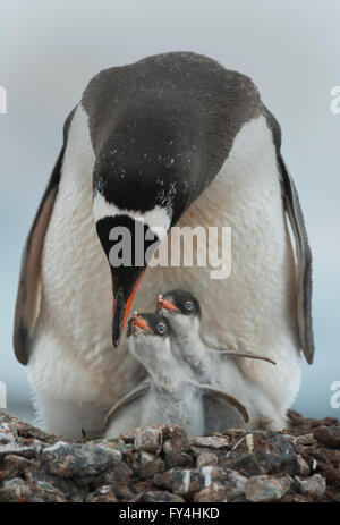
What would a ruler say the stone seen at (78, 459) is, lengthwise?
[1] 0.108 m
[2] 0.195 m
[3] 0.060 m
Answer: [3] 0.060 m
Estimate the camera's range to the stone seen at (78, 459).
[1] 1.515 m
[2] 0.427 m
[3] 0.804 m
Answer: [3] 0.804 m
